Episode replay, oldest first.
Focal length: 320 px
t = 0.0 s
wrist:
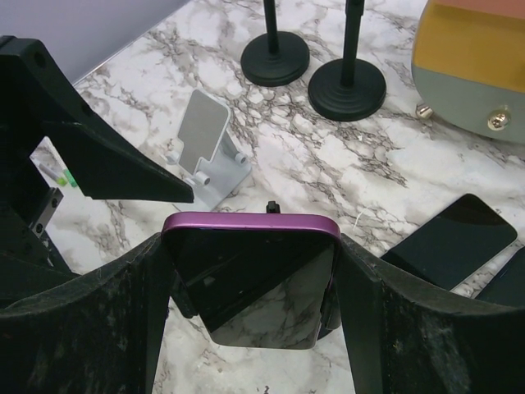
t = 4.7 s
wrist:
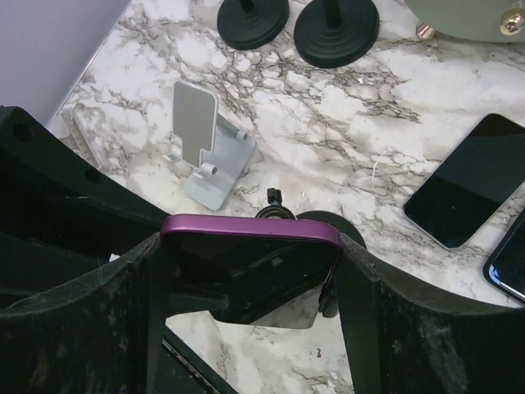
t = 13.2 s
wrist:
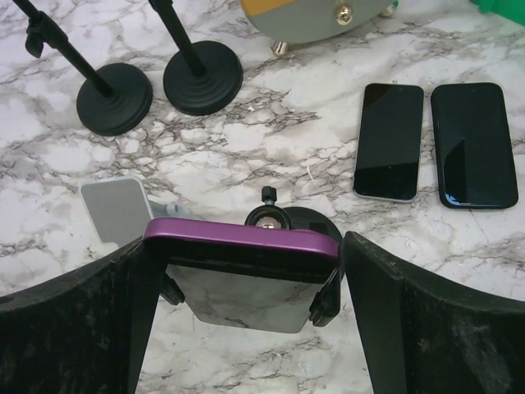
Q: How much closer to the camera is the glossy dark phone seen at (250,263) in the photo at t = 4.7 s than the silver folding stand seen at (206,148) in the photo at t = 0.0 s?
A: 22.8 centimeters
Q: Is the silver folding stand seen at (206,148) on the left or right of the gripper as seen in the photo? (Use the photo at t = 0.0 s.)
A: left
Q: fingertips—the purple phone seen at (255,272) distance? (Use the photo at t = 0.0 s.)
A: 1.4 centimeters
